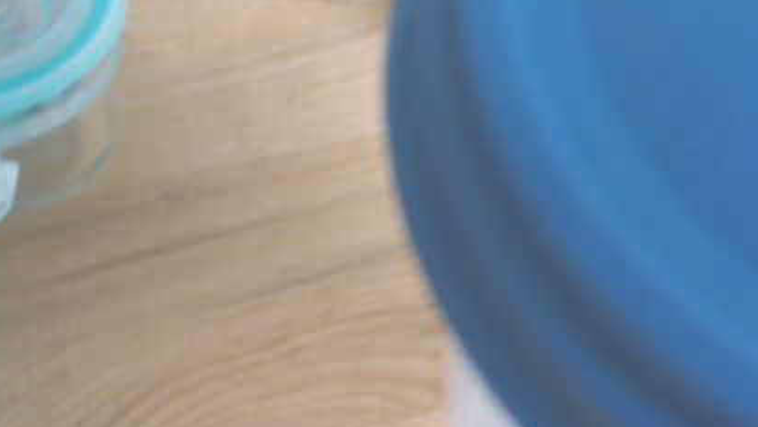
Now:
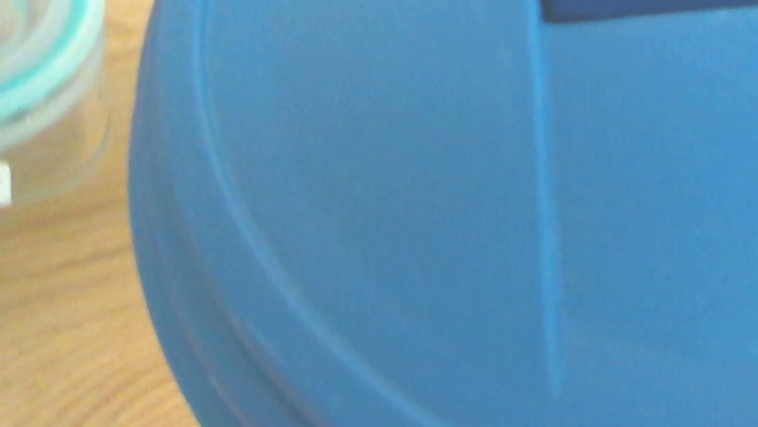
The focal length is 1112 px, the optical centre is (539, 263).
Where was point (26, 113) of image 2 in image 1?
[39, 110]
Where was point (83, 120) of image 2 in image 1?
[87, 126]
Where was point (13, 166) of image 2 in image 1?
[21, 167]
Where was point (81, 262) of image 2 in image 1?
[87, 271]
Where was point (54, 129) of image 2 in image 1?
[64, 130]
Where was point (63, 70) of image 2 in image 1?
[86, 63]
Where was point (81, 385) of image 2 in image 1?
[94, 398]
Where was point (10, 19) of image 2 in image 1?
[27, 10]
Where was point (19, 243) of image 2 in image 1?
[18, 253]
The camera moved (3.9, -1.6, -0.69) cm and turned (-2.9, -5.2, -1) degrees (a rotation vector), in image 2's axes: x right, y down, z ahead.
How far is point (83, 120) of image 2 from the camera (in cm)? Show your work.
Match in image 1: (87, 126)
Lens distortion: small
With the camera's turn undone = (87, 126) rotated by (2.9, 5.2, 1) degrees = (201, 67)
Disparity in x = 201 - 83 = 118 px
Pixels from centre = 201 - 539 = -338 px
Depth = (focal length × move right - pixels from centre × move ahead) / disparity = (1112 × 3.9 - (-338) × (-0.69)) / 118 = (4336.8 - 233.22) / 118 = 4103.58 / 118 = 34.8 cm
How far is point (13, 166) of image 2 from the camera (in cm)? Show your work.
Match in image 1: (21, 167)
Lens distortion: small
With the camera's turn undone = (21, 167) rotated by (2.9, 5.2, 1) degrees = (139, 107)
Disparity in x = 139 - 13 = 126 px
Pixels from centre = 139 - 539 = -400 px
Depth = (focal length × move right - pixels from centre × move ahead) / disparity = (1112 × 3.9 - (-400) × (-0.69)) / 126 = (4336.8 - 276) / 126 = 4060.8 / 126 = 32.2 cm
